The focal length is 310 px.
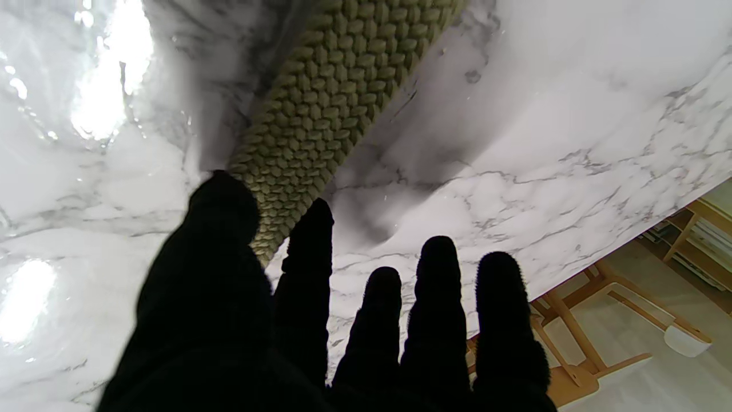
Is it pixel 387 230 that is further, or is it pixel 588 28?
pixel 387 230

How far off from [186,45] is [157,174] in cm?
4.5

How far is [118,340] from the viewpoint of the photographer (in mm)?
167

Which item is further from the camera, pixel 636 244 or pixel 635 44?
pixel 636 244

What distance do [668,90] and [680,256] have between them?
0.56 metres

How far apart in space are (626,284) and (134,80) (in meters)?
0.74

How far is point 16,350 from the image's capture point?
14.4 cm

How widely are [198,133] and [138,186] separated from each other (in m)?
0.03

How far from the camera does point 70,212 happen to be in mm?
104

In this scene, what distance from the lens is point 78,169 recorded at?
9.4 cm

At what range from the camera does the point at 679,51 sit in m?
0.15

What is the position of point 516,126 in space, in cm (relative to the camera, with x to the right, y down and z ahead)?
(7.7, -4.5, 15.3)

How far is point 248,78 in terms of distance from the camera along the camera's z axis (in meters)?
0.09

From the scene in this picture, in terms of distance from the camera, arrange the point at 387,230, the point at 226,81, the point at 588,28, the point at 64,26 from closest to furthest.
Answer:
the point at 64,26
the point at 226,81
the point at 588,28
the point at 387,230

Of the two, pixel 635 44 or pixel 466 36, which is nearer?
pixel 466 36

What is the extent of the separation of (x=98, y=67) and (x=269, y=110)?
0.04m

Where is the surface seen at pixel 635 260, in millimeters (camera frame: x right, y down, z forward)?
(514, 78, 575)

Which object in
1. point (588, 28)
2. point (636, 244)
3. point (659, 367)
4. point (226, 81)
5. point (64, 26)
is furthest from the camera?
point (636, 244)

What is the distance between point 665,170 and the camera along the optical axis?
262 millimetres

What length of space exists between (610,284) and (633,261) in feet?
0.21

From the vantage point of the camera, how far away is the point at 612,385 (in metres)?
0.51

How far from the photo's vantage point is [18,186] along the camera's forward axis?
92 mm

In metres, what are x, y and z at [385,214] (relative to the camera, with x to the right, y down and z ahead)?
(0.014, -0.002, 0.169)
